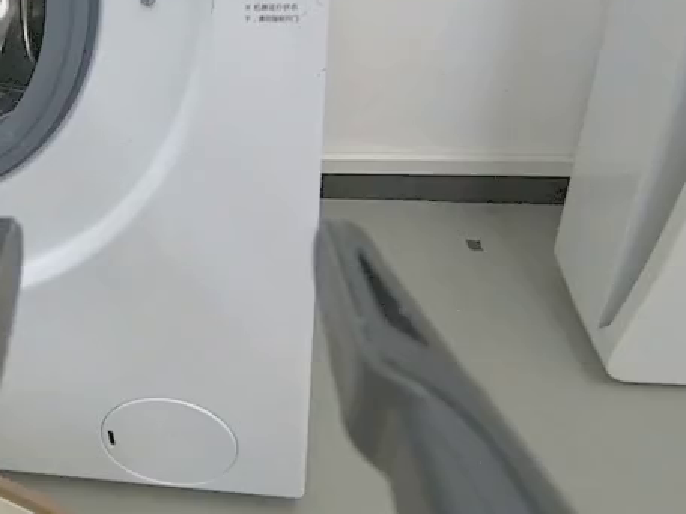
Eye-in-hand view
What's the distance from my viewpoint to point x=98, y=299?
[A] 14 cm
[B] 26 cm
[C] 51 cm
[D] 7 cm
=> [C] 51 cm
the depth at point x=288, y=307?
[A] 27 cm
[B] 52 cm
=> [B] 52 cm
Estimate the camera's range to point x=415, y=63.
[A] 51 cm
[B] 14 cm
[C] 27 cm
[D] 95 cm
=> [D] 95 cm
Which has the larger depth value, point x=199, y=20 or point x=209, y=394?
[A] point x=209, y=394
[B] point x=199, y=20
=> [A] point x=209, y=394
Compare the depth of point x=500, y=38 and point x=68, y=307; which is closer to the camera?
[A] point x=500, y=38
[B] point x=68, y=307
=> [B] point x=68, y=307
